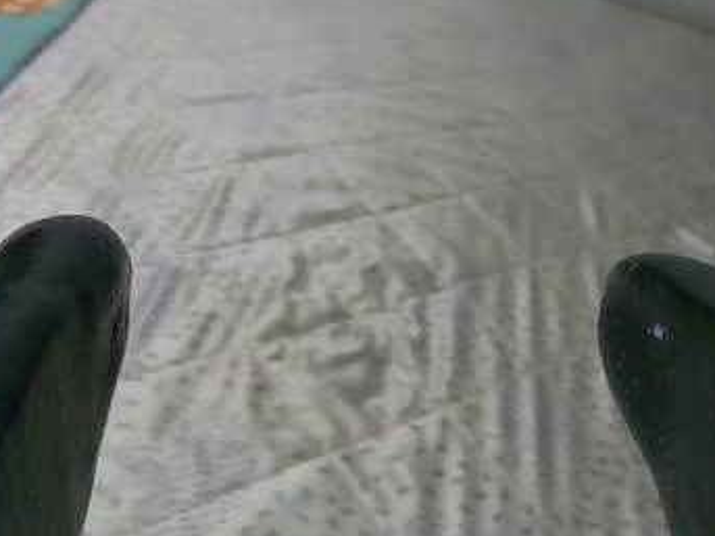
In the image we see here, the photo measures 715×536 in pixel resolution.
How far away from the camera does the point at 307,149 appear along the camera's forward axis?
2.467 ft

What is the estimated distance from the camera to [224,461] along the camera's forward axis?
48.7 centimetres

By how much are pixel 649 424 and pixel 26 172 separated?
23.79 inches

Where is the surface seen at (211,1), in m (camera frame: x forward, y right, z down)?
(0.919, -0.162, -0.295)

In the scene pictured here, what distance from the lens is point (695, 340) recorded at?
0.276 feet

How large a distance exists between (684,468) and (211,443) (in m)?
0.432

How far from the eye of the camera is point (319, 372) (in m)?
0.558

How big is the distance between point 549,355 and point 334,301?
6.46 inches

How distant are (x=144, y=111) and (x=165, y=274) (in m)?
0.205

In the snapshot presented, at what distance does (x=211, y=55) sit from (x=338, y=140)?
0.166 m

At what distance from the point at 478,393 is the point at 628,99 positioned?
59.0 cm

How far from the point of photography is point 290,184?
70.6 centimetres

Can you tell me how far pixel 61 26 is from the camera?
792 millimetres

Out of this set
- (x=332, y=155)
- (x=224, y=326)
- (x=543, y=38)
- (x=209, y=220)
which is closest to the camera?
(x=224, y=326)

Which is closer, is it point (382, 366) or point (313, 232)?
point (382, 366)

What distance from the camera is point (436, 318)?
24.93 inches

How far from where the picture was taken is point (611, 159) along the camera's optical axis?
2.971 feet

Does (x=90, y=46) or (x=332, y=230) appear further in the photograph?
(x=90, y=46)

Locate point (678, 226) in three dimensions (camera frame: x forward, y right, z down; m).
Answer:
(0.844, 0.313, -0.041)

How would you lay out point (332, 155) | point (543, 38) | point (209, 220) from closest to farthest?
point (209, 220) → point (332, 155) → point (543, 38)

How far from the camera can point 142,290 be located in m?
0.567

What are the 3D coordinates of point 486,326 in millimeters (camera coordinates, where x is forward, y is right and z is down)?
(641, 95, 43)

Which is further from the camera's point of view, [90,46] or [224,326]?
[90,46]
